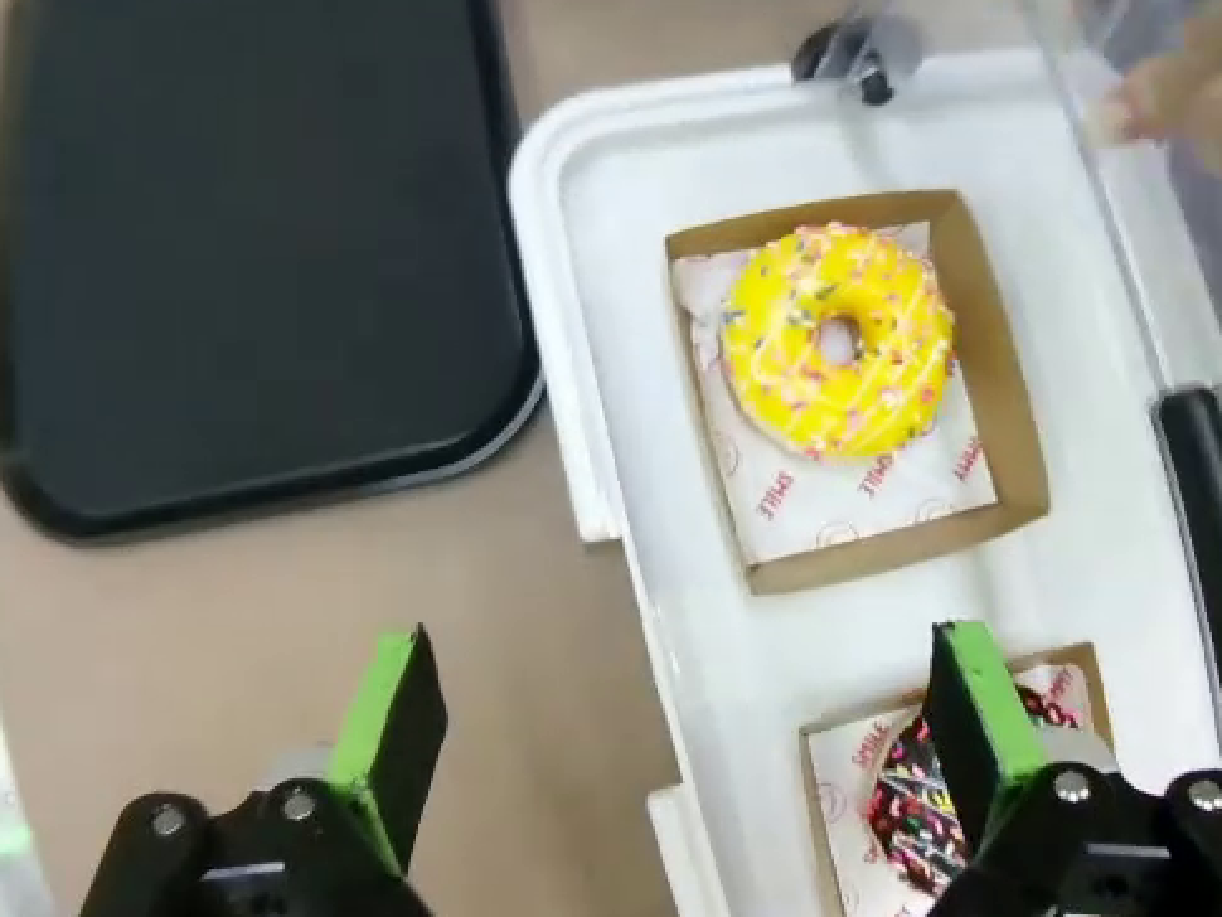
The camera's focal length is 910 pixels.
Q: Looking at the picture, what's the actual width of the donut @ (x=832, y=278)?
A: 161 millimetres B: 90 millimetres
A: B
Q: How far off is the shallow brown cardboard holder @ (x=983, y=341) from the donut @ (x=832, y=278)?
A: 147 millimetres B: 39 millimetres C: 285 millimetres D: 76 millimetres
A: D
Q: please estimate depth for the shallow brown cardboard holder @ (x=983, y=341)
A: 201 millimetres B: 372 millimetres
A: B
Q: What's the range from the camera to the donut @ (x=832, y=278)?
A: 2545 millimetres B: 1306 millimetres C: 670 millimetres D: 344 millimetres
A: D
